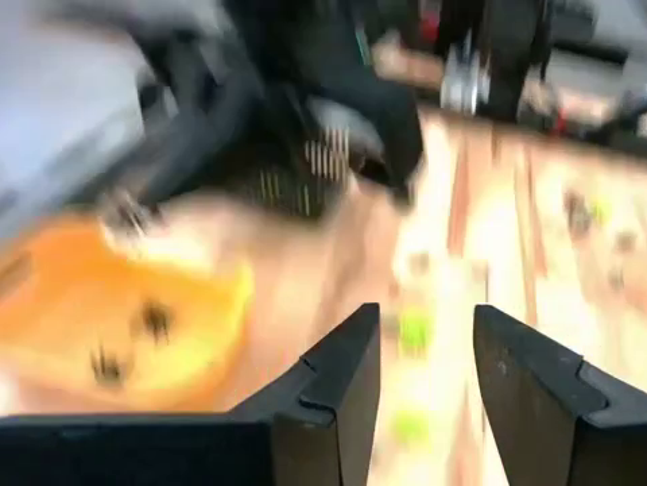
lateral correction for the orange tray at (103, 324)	Left.
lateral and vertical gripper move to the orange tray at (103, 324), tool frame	Left by 0.21 metres; down by 0.10 metres.
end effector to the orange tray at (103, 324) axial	0.17 metres.
